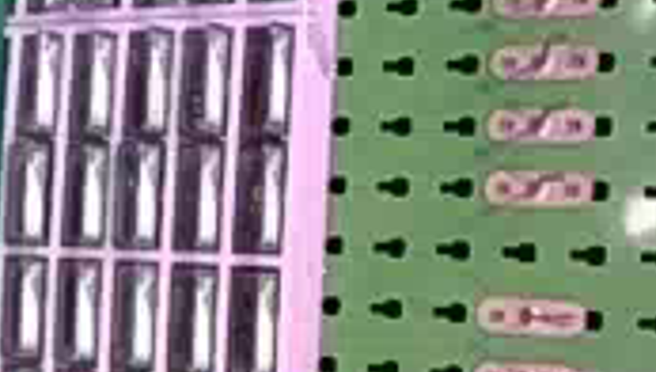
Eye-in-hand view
Input: What's the distance from my viewpoint to the surface at column 654, row 199? Reply in plain English.
Output: The estimated depth of the surface at column 654, row 199 from the camera is 66.6 cm.
Input: Which sits in front relative to the camera, the surface at column 540, row 260 or the surface at column 142, row 195? Reply in plain English.
Output: Measured from the camera, the closer of the surface at column 540, row 260 and the surface at column 142, row 195 is the surface at column 142, row 195.
Input: Is it the case that the surface at column 464, row 233 is closer to the camera than the surface at column 252, row 89? Yes or no?
Output: no
Input: Give the depth of the surface at column 134, row 187 relative to the camera. Reply in plain English.
Output: The camera's distance to the surface at column 134, row 187 comes out to 55.7 cm.
Input: Tell me the distance from the viewpoint to the surface at column 293, row 286. Reply in plain English.
Output: The camera is separated from the surface at column 293, row 286 by 55.4 cm.
